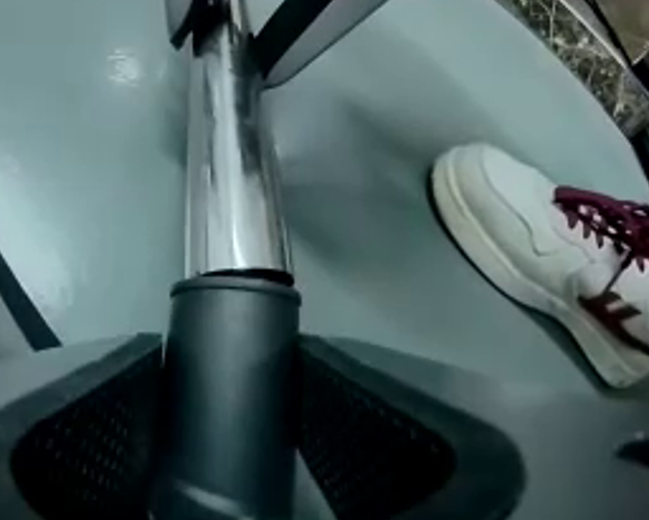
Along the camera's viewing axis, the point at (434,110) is 14.3 inches out.
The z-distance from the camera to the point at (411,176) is 11.8 inches.
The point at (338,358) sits 3.6 inches from the camera.
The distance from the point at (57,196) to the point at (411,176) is 9.8 inches.
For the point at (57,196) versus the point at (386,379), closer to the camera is the point at (386,379).
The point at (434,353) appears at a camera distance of 9.7 inches.
